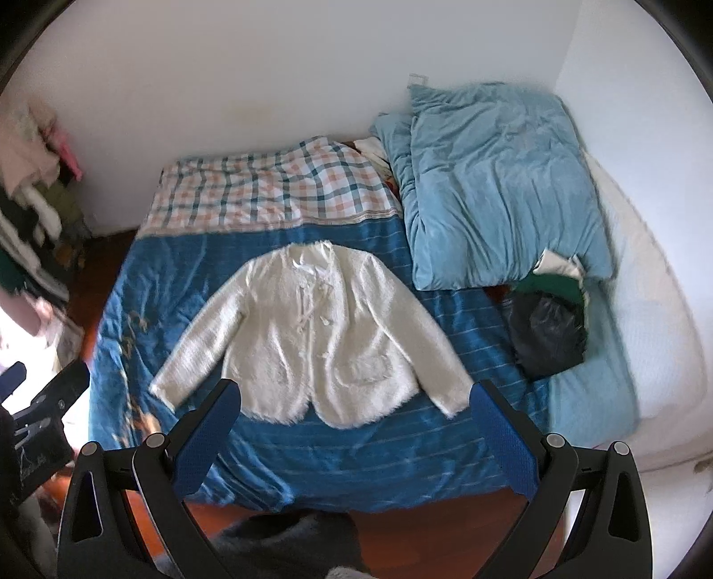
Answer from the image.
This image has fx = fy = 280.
Q: Need depth of the point at x=326, y=304 from the camera. [cm]
A: About 83.4 cm
Q: Need depth of the flat jacket at x=312, y=330 from the camera. [cm]
A: About 78.8 cm
Q: Need depth of the point at x=251, y=136 from the camera. [cm]
A: About 112.6 cm
Q: Need depth of the point at x=278, y=297 from the camera. [cm]
A: About 83.5 cm
Q: Need depth of the point at x=317, y=123 from the camera. [cm]
A: About 113.0 cm
Q: Need depth of the point at x=545, y=204 from the camera. [cm]
A: About 78.3 cm
Q: Which is farther out, the point at x=497, y=161 or the point at x=369, y=147?
A: The point at x=369, y=147
Q: How far do you reckon the point at x=278, y=297 is from the flat jacket at x=312, y=330, in cm?
A: About 16.1 cm
